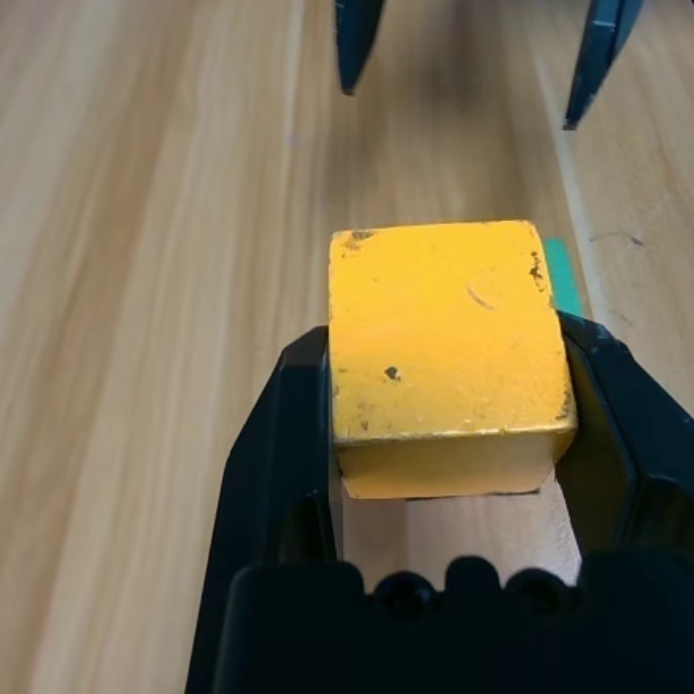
Q1. Please report the distance between the lens and the yellow block. (in millimetres) Reply in plain English.
A1. The yellow block appears at a camera distance of 107 millimeters.

Q2. Find the true width of the yellow block. (in millimetres) Reply in plain English.
A2. The width of the yellow block is 40 millimeters.

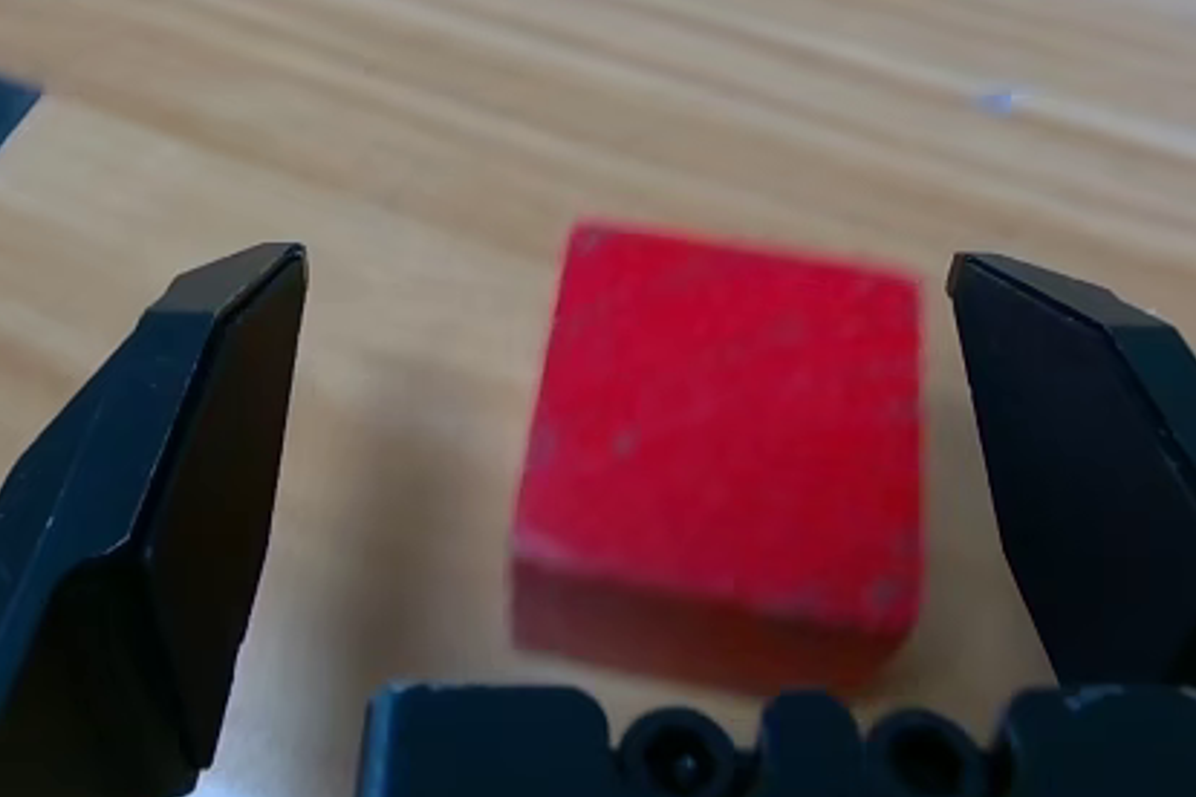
Q3. Please report the distance between the lens and the red block. (in millimetres) Reply in plain English.
A3. The red block appears at a camera distance of 118 millimeters.

Q4. Find the true width of the red block. (in millimetres) Reply in plain English.
A4. The width of the red block is 39 millimeters.

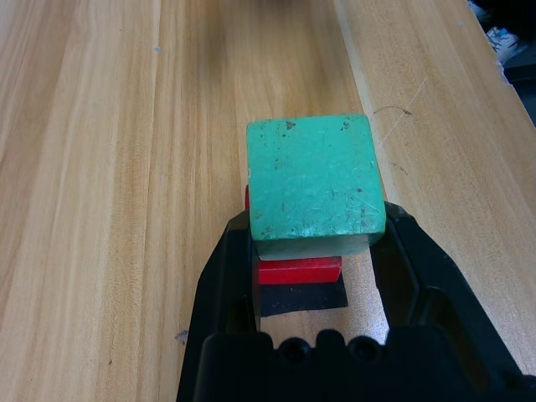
Q5. Please report the distance between the lens and the green block at pixel (x=314, y=183). (in millimetres) Reply in plain English.
A5. The green block at pixel (x=314, y=183) appears at a camera distance of 97 millimeters.

Q6. Find the true width of the green block at pixel (x=314, y=183). (in millimetres) Reply in plain English.
A6. The width of the green block at pixel (x=314, y=183) is 39 millimeters.

